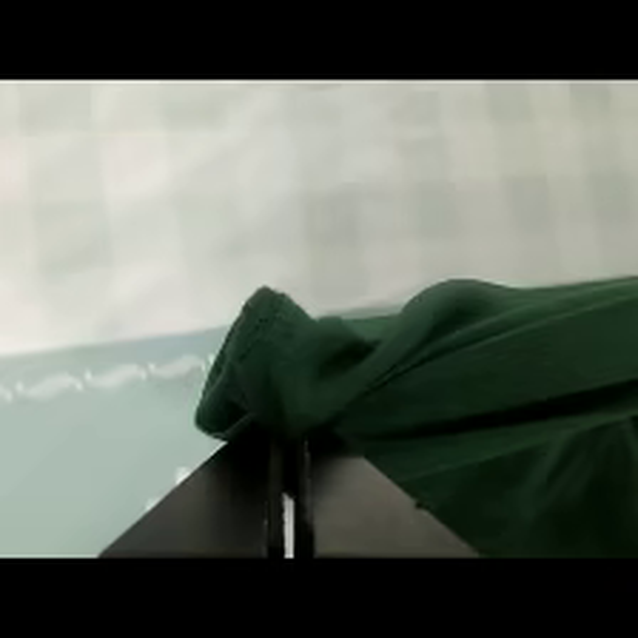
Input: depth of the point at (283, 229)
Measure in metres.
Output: 0.418
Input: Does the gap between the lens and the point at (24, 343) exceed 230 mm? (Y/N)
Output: Y
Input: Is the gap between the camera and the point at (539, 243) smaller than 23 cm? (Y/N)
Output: N
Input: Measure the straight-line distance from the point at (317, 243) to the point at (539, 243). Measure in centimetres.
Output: 16.5
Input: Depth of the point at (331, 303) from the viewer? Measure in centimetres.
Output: 42.1
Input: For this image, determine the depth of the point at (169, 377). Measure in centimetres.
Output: 38.4
